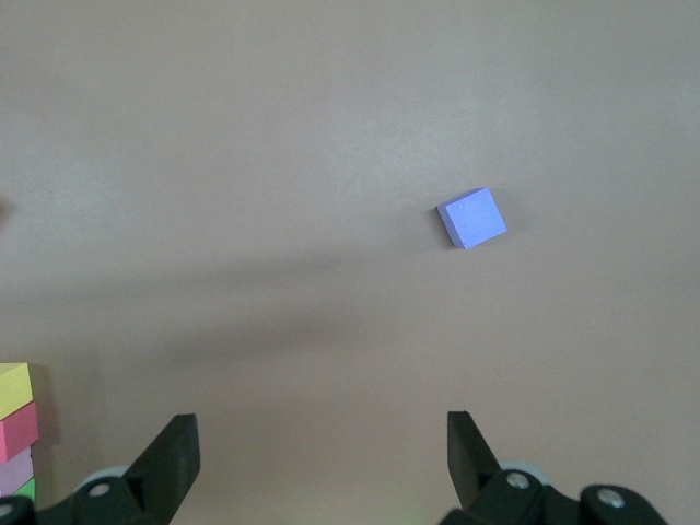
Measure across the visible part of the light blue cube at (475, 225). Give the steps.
Actual size ~ 6.6 cm
Edge pixels: (461, 194), (483, 242)
Size in pixels = sqrt((483 - 461)**2 + (242 - 194)**2) = 53 px
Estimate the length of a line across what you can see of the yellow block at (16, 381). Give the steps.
Actual size ~ 6.6 cm
Edge pixels: (16, 363), (16, 410)
Size in pixels = 410 - 363 = 47 px
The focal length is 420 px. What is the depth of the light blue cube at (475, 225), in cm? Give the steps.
Distance from the camera = focal length * actual size / size in pixels = 420 * 6.6 / 53 = 52.3 cm
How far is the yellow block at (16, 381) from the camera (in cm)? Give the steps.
Distance from the camera = focal length * actual size / size in pixels = 420 * 6.6 / 47 = 59.0 cm
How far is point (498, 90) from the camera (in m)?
0.56
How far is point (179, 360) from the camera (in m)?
0.62
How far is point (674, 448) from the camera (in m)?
0.64
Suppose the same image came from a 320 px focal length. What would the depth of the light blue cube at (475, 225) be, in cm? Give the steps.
Distance from the camera = focal length * actual size / size in pixels = 320 * 6.6 / 53 = 39.8 cm
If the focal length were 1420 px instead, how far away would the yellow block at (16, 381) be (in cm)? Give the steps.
Distance from the camera = focal length * actual size / size in pixels = 1420 * 6.6 / 47 = 199.4 cm
